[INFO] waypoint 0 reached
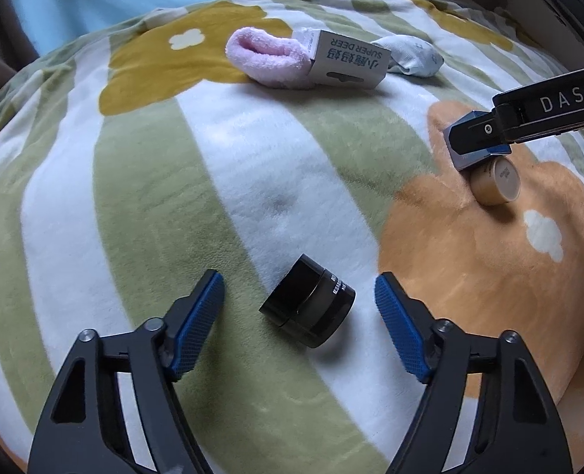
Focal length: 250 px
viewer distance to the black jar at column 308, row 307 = 104 mm
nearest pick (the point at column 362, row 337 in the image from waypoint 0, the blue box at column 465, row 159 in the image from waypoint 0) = the point at column 362, row 337 in the image from waypoint 0
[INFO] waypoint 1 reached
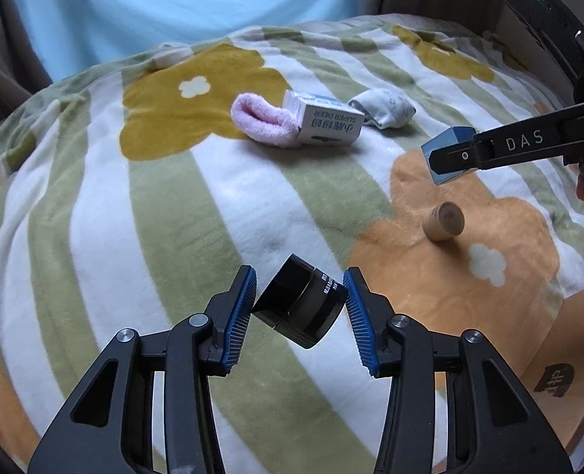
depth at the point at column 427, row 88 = 352 mm
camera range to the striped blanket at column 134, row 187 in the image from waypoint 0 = 123 mm
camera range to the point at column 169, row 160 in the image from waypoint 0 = 134 mm
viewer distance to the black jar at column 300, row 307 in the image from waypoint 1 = 101 mm
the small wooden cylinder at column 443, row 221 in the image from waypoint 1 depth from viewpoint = 195 mm
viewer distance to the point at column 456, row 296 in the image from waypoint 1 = 182 mm
